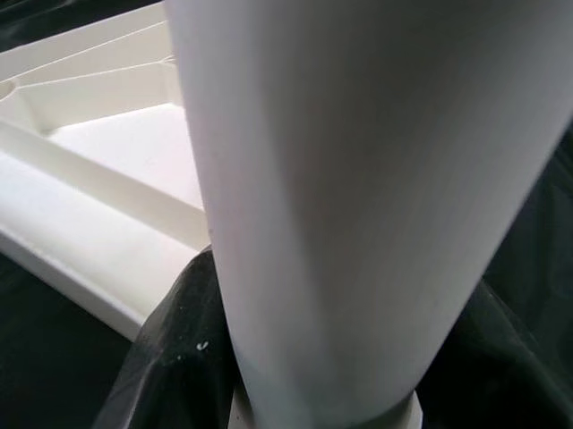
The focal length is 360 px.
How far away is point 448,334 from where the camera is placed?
58 mm

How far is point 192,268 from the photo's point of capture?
0.225 feet

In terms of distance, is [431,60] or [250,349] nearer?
[431,60]

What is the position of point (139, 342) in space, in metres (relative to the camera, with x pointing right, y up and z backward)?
(-0.024, -0.022, -0.060)

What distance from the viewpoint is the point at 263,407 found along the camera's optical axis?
0.063 metres

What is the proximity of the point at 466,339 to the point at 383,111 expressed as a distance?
3.9 cm

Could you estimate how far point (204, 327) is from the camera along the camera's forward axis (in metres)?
0.058

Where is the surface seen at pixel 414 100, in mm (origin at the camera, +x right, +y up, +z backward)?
(15, 13, -41)

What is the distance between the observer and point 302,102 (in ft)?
0.145

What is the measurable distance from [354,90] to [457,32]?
0.46 inches

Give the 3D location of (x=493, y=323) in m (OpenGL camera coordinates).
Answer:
(0.034, -0.018, -0.058)

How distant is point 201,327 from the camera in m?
0.058

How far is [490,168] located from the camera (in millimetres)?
47

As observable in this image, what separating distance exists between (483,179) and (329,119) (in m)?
0.022

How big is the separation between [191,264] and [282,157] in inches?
1.31

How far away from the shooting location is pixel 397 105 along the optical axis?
4.2cm

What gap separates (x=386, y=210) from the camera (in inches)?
1.94

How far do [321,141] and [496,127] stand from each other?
21mm
